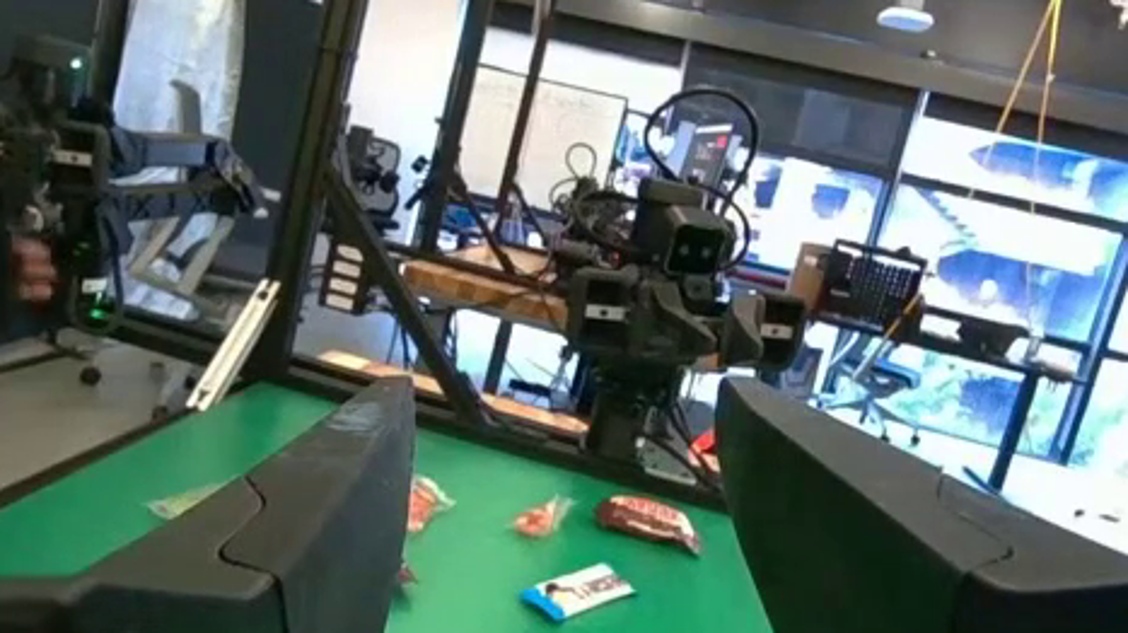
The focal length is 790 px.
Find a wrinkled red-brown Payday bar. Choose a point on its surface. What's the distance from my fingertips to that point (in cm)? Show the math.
Where the fingertips would meet: pixel (588, 423), depth: about 10.9 cm
Wrinkled red-brown Payday bar: pixel (629, 515), depth: about 65.9 cm
Ahead = object depth - fingertip depth = 65.9 - 10.9 = 55.0 cm
Right of the fingertips: about 8.7 cm
Down from the fingertips: about 17.1 cm
Distance = sqrt(ahead^2 + right^2 + down^2) = sqrt(55.0^2 + 8.7^2 + 17.1^2) = 58.3 cm
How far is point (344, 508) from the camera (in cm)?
7.1
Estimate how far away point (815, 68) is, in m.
3.675
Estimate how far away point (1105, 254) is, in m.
3.485
